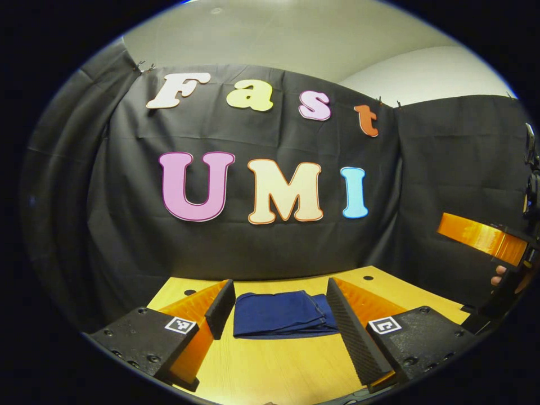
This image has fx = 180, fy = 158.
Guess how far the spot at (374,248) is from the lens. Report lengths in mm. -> 680
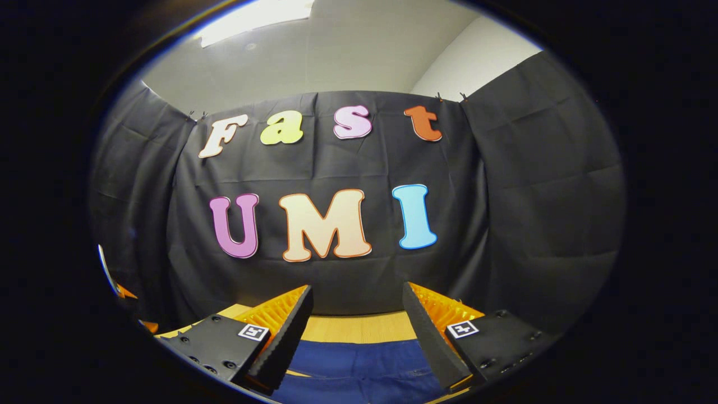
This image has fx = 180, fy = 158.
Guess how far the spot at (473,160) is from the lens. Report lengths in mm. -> 796
